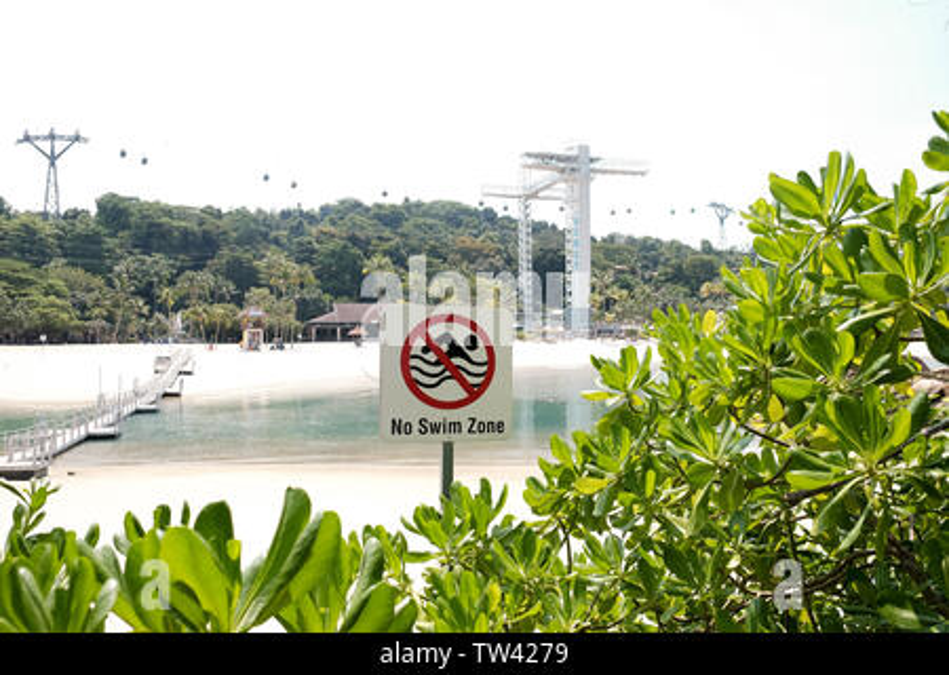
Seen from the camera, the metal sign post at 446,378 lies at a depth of 2.65 m.
